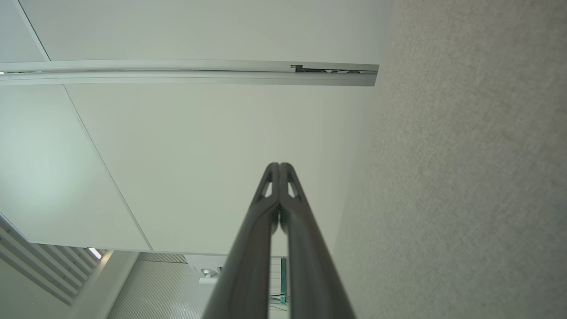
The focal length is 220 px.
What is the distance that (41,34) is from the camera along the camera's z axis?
0.604 meters

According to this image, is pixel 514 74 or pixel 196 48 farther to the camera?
pixel 196 48

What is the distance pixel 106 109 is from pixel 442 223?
0.949 metres

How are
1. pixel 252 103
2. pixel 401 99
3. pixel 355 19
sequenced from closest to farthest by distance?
pixel 401 99 < pixel 355 19 < pixel 252 103

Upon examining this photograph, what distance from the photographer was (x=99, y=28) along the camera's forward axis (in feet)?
1.948

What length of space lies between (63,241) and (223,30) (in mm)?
1457

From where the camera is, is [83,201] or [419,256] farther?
[83,201]

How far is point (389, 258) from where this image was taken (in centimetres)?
28.2

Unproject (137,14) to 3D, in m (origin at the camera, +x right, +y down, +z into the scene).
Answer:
(-0.393, -0.380, 0.572)

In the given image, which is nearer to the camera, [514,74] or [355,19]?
[514,74]

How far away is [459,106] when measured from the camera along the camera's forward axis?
175mm

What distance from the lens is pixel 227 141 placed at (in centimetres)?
79.5

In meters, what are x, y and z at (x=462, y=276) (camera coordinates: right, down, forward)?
(0.144, 0.098, 0.167)

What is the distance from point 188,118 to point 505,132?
0.776 meters

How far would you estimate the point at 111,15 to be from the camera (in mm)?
575

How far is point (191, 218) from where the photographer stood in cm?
103.8

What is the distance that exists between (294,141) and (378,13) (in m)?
0.444

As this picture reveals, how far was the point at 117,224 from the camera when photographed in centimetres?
107.9

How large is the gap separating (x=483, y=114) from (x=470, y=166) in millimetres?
40

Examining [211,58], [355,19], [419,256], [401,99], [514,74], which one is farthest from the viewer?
[211,58]

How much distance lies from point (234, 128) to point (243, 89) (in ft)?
0.477

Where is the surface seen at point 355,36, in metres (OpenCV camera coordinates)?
(0.198, -0.322, 0.587)

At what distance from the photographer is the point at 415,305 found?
223mm
